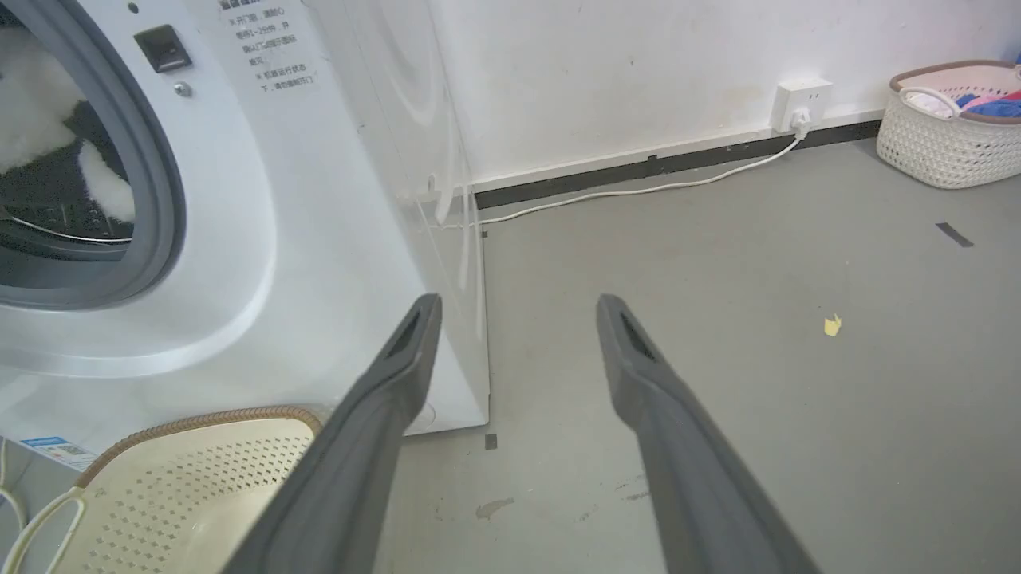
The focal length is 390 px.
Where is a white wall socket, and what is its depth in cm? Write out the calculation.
Pixel: (802, 92)
Opposite edges: (773, 108), (828, 102)
Size in the image = sqrt((828 - 773)^2 + (108 - 102)^2) = 55 px
Actual size ≈ 10.2 cm
Distance from the camera = focal length * actual size / size in the image = 390 * 10.2 / 55 = 72.3 cm
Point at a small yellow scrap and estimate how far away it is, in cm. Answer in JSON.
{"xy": [831, 328], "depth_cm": 54.6}
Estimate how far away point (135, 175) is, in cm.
25.5
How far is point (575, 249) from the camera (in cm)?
75.3
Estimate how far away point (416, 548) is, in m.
0.443
